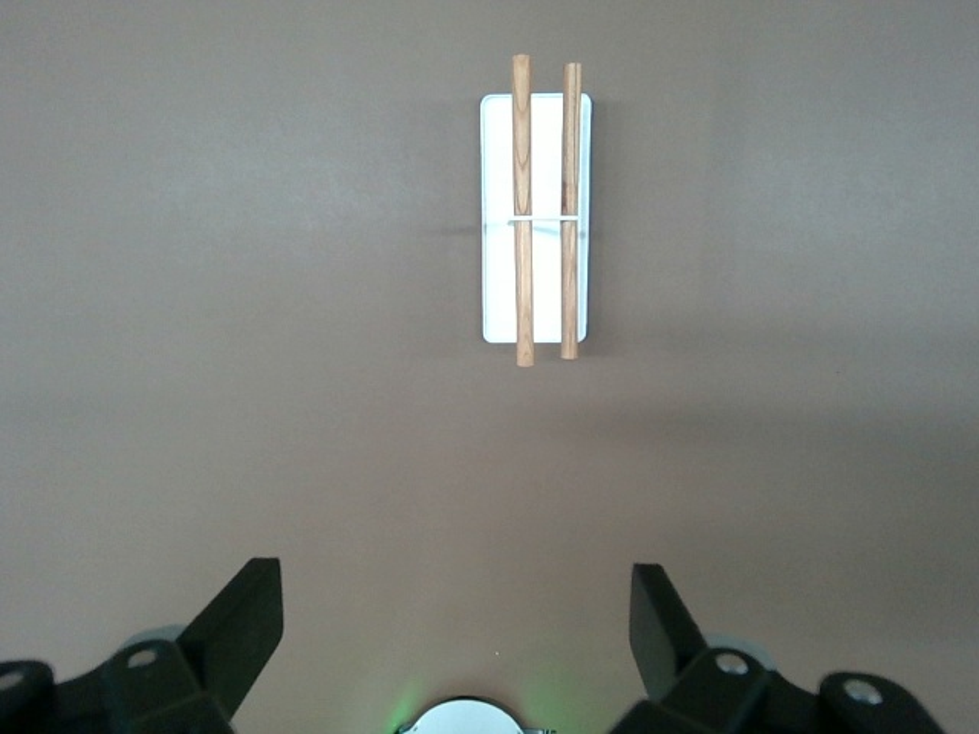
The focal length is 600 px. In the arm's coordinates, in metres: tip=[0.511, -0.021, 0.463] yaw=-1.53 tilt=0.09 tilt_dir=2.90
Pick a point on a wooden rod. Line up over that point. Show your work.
Wooden rod: at (572, 69)
Spot straight below the gripper: (495, 356)
Gap right in the picture ≈ 0.069 m
Gap up in the picture ≈ 0.246 m
Picture right, in the arm's axes = (cos(yaw), sin(yaw)) = (cos(-1.53), sin(-1.53)) = (0.041, -0.999)
Picture up, in the arm's axes = (-sin(yaw), cos(yaw)) = (0.999, 0.041)
Move = gap right * picture right + gap up * picture up = 0.069 * (0.041, -0.999) + 0.246 * (0.999, 0.041) = (0.249, -0.059) m
New position = tip + move = (0.511, -0.021) + (0.249, -0.059) = (0.760, -0.080) m
Length of the move = sqrt(0.249^2 + (-0.059)^2) = 0.256 m
Lined up before moving (within 0.02 m)? 0.256 >= 0.02, so no
